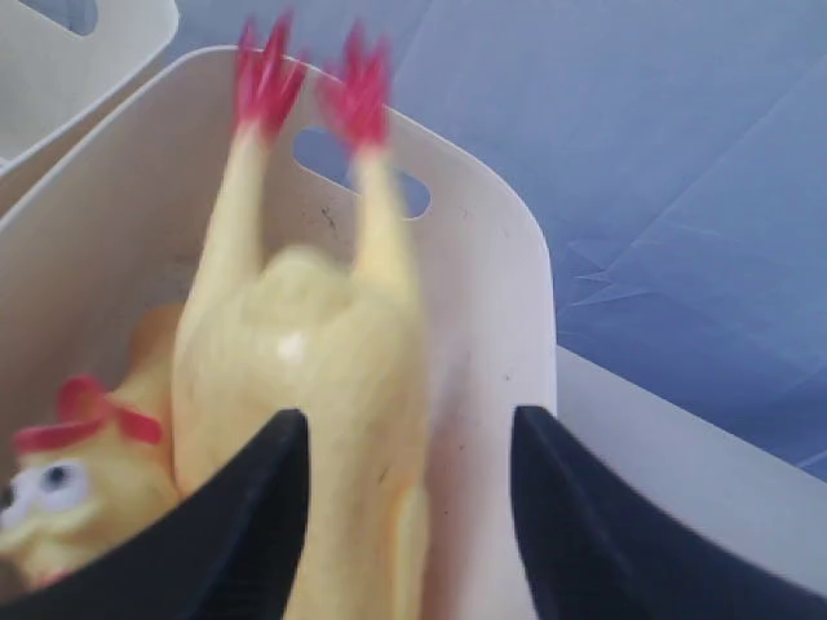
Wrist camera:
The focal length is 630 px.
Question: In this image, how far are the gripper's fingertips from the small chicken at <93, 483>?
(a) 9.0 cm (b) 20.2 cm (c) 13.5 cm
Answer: (a)

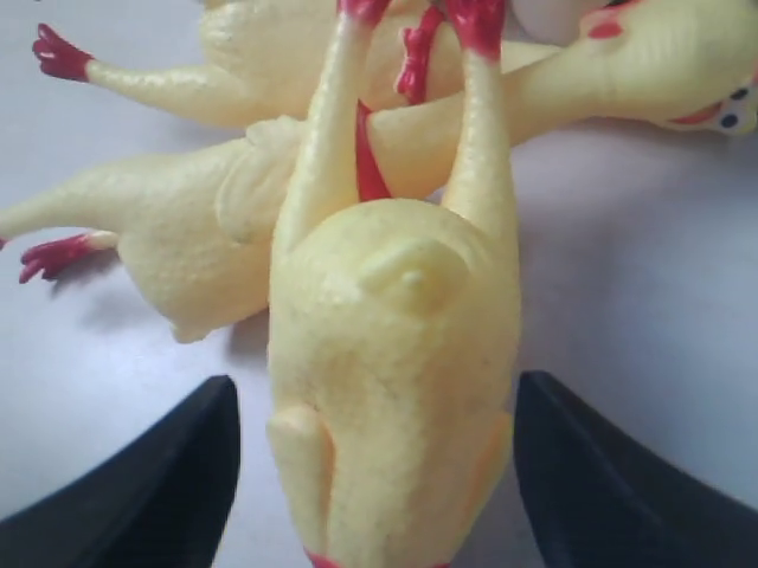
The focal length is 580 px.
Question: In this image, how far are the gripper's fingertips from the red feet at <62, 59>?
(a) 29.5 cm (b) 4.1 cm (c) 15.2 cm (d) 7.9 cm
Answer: (a)

